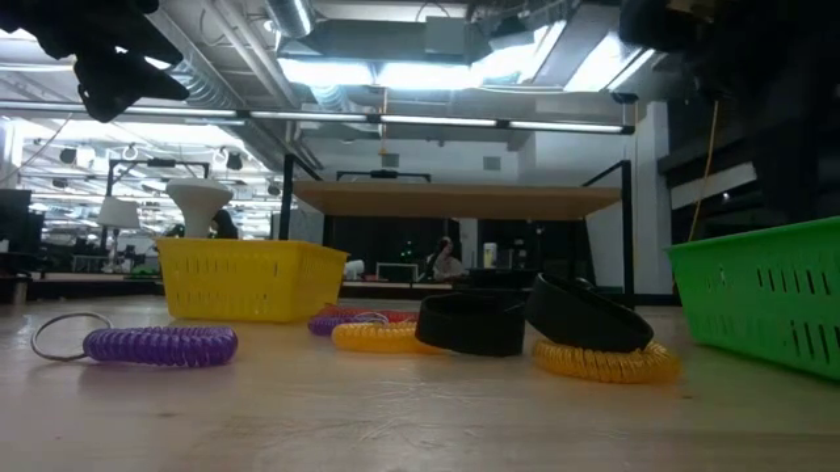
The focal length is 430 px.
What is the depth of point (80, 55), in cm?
35.5
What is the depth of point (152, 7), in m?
0.402
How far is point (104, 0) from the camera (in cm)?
32.3
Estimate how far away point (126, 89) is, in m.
0.362
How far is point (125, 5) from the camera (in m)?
0.326
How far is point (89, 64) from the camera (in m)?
0.362
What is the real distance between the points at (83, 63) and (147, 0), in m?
0.087
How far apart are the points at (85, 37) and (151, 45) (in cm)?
9.3
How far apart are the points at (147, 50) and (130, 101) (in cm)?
12.2
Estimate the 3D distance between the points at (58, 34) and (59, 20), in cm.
1.2
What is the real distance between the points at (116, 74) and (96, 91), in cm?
2.3
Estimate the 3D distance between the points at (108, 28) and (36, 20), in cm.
6.3
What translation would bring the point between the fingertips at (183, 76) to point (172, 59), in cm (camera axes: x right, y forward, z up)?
0.3, -2.1, 0.6
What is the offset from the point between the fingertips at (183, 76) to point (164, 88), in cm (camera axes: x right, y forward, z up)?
-2.1, 1.0, -0.6
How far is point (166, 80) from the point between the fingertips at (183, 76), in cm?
2.7
